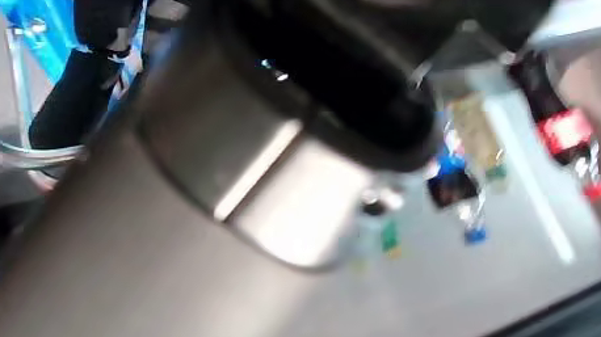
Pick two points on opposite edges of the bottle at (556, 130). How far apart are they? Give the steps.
Physical size ~ 6.2 cm
Endpoints: (541, 140), (583, 114)
Size in pixels = sqrt((583 - 541)**2 + (140 - 114)**2) = 49 px
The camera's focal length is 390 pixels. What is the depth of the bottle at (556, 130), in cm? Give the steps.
Depth = focal length * physical size / size in pixels = 390 * 6.2 / 49 = 49.3 cm
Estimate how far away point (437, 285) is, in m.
0.624
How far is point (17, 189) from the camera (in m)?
0.464
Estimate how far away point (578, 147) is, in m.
0.487
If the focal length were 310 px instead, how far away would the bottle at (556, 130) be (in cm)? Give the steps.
Depth = focal length * physical size / size in pixels = 310 * 6.2 / 49 = 39.2 cm
